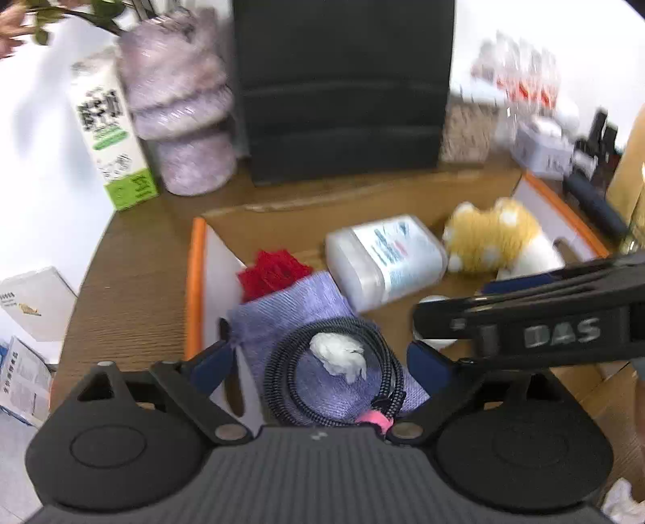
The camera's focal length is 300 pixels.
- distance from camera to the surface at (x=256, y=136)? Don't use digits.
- three hundred twenty-nine millimetres
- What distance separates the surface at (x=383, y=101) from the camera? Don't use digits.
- three hundred eighteen millimetres
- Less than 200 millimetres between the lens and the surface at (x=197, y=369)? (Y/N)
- Y
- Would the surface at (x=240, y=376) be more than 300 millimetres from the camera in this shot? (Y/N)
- N
